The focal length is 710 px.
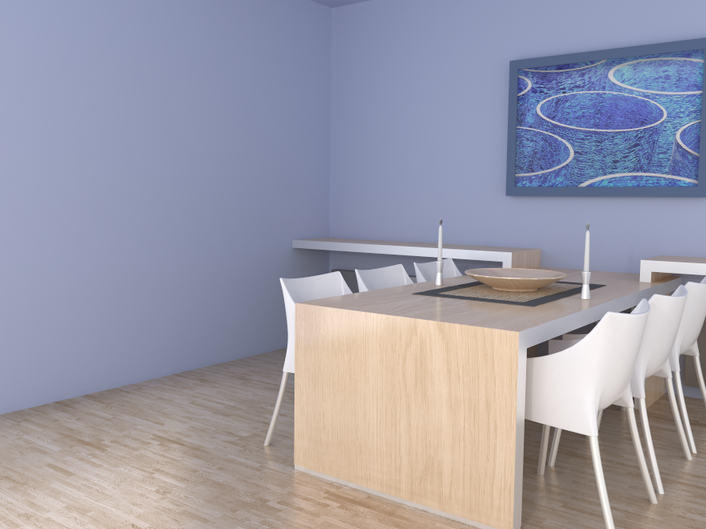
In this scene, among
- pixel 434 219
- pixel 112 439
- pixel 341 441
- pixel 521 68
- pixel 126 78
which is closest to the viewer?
pixel 341 441

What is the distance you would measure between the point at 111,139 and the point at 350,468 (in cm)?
247

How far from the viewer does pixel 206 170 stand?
4.74 meters

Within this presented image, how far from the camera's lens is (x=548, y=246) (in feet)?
15.5

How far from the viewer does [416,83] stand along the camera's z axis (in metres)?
5.24

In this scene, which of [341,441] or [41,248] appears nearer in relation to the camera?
[341,441]

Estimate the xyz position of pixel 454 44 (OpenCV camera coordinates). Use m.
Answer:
(0.73, -1.58, 5.03)

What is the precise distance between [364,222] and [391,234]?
0.91 ft

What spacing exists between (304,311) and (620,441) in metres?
1.71

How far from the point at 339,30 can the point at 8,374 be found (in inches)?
140

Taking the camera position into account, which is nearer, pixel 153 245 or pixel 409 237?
pixel 153 245

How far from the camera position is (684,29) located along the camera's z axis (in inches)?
163

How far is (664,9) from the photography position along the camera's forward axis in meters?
4.19

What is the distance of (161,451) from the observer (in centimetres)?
322

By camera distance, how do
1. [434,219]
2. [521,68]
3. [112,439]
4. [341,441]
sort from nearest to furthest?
1. [341,441]
2. [112,439]
3. [521,68]
4. [434,219]

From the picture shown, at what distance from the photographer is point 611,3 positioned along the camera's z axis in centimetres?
436

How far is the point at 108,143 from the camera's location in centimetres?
413

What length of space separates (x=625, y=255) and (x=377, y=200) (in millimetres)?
1923

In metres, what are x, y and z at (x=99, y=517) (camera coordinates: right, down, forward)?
(-0.91, 0.91, 2.55)

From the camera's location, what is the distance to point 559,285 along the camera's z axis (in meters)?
3.70

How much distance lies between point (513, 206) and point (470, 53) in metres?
1.13

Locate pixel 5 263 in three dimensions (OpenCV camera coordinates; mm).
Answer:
(-1822, -4, 3697)
